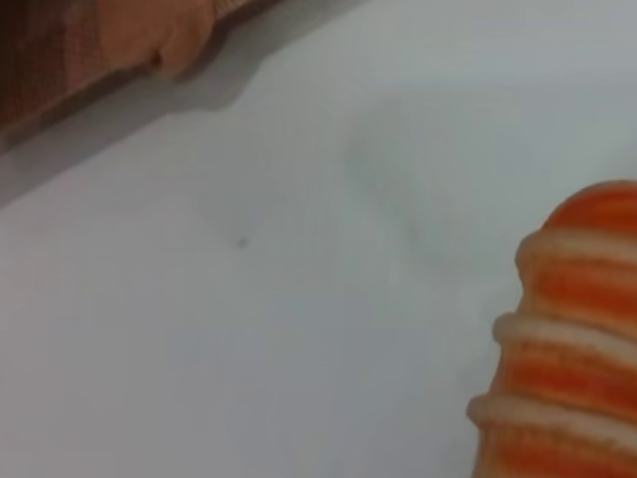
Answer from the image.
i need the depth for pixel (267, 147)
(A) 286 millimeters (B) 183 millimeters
A
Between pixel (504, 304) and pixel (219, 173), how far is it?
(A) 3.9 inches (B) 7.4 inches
A
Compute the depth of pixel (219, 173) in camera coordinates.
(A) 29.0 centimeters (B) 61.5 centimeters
A
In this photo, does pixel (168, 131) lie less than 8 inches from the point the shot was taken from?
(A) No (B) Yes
A
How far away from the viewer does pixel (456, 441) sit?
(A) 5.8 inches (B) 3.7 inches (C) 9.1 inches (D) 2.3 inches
C
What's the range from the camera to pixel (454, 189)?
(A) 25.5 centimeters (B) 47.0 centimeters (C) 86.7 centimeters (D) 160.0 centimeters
A
